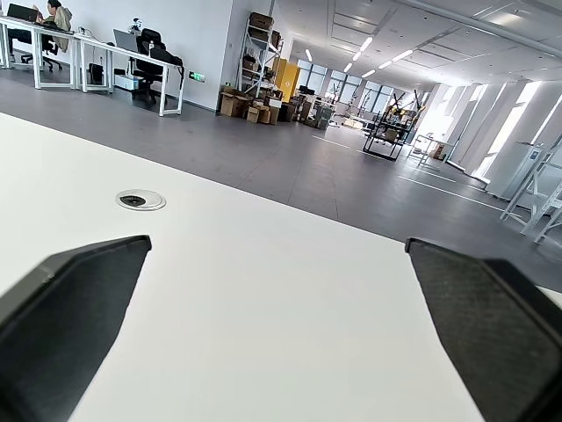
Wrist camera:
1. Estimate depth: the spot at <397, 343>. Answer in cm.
It's about 24.6 centimetres away.
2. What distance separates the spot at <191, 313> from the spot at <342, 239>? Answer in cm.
About 25.6 centimetres apart.
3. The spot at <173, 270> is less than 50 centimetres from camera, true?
yes
